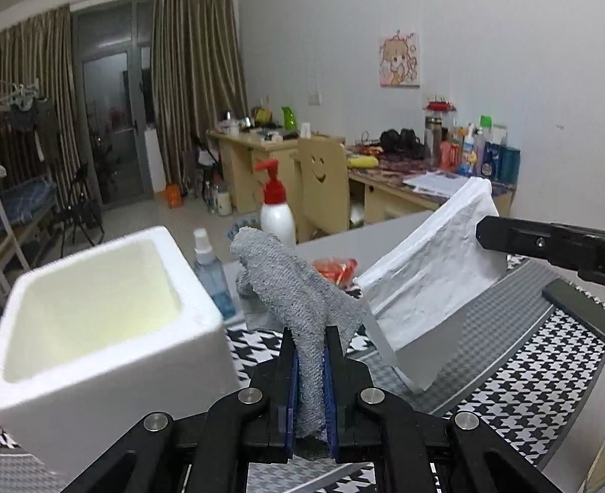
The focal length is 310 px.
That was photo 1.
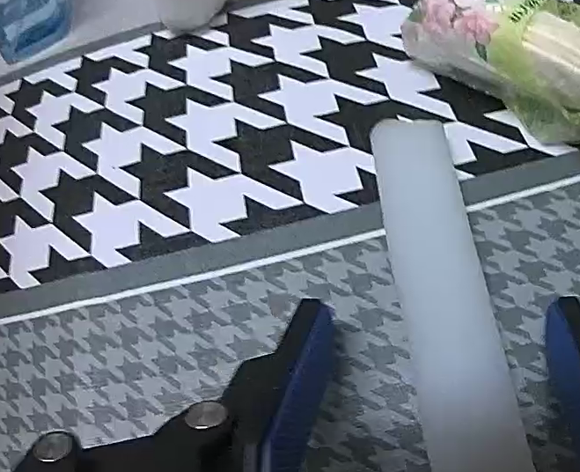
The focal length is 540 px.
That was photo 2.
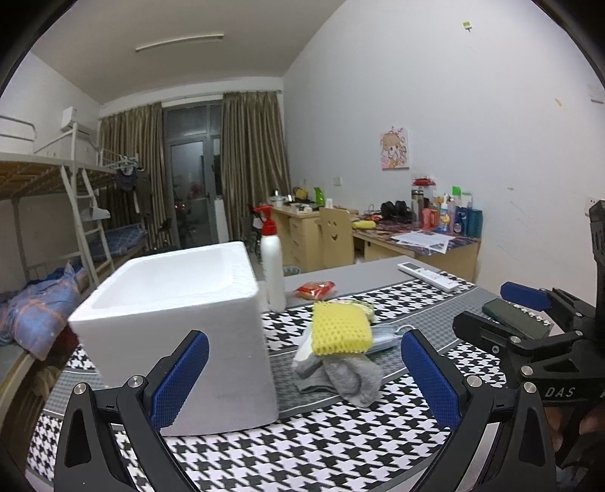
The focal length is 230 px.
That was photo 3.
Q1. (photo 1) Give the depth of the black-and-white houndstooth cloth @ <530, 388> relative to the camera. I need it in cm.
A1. 25.2 cm from the camera.

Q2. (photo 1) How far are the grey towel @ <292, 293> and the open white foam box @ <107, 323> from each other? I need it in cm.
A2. 25.6 cm or so.

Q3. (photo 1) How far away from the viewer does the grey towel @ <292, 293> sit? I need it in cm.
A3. It's roughly 11.4 cm from the lens.

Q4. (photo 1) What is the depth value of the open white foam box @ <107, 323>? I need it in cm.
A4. The camera is 26.4 cm from the open white foam box @ <107, 323>.

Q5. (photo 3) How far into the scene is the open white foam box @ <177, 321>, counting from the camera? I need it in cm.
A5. 14.2 cm or so.

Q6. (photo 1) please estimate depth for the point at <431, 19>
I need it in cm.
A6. About 109.0 cm.

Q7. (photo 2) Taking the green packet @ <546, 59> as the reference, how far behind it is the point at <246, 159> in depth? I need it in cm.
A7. About 4.3 cm.

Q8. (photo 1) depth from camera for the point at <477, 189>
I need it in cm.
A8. Maybe 15.8 cm.

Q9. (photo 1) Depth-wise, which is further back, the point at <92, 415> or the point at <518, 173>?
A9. The point at <518, 173>, by depth.

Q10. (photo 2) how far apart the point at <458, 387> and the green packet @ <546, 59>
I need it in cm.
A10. They're about 9.2 cm apart.

